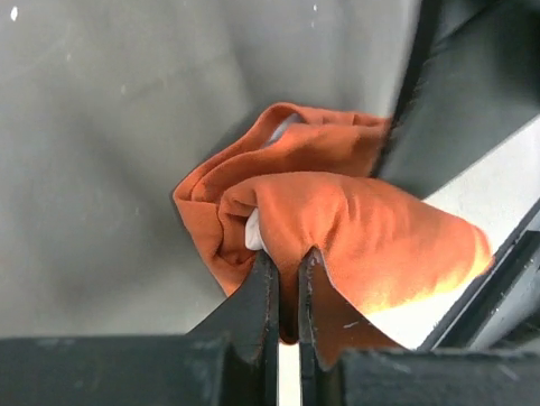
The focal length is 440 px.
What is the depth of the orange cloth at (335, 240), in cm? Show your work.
Actual span ≈ 8.0 cm
Edge pixels: (246, 132), (390, 307)
Span in pixels = √((390 − 246)² + (307 − 132)²) = 227 px
Distance from the camera = focal length × actual span ÷ span in pixels = 440 × 8.0 ÷ 227 = 15.5 cm
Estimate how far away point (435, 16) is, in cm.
11.7
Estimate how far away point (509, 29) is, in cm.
12.1
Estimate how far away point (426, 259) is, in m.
0.149
